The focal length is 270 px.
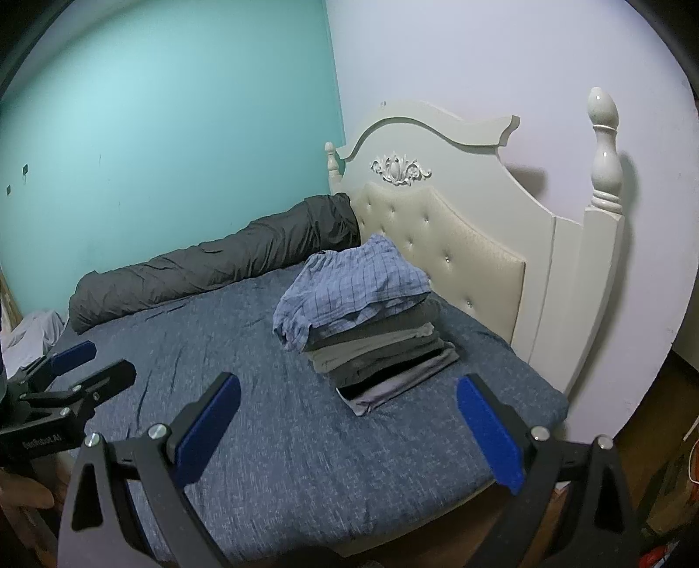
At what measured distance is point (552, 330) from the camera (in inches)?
17.22

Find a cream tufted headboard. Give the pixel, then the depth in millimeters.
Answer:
(458,245), 653 millimeters

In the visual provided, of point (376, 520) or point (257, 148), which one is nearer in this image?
point (376, 520)

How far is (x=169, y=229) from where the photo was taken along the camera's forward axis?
1.261m

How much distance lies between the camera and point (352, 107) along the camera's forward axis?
1.172 m

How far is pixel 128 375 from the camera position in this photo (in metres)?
0.124

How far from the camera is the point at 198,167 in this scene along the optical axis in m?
1.194

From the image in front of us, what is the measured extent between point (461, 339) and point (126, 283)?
155.0 cm

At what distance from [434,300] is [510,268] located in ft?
0.653

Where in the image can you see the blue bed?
(262, 415)

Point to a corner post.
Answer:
(604, 144)

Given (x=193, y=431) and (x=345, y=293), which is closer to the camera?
(x=193, y=431)

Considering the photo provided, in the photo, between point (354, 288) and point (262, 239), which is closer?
point (354, 288)

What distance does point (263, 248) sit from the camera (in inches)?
48.40

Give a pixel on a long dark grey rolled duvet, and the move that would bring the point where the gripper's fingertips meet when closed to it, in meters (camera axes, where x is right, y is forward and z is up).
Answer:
(218, 262), offset (-0.638, 1.066, 0.195)

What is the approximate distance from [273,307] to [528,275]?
0.847 metres

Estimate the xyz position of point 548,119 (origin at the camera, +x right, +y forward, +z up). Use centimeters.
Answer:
(42.0, 35.3, 36.8)

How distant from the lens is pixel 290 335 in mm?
405

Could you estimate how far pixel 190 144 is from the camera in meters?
1.117

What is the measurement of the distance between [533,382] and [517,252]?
275mm

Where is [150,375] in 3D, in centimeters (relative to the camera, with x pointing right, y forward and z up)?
(-64.5, 66.5, -26.3)
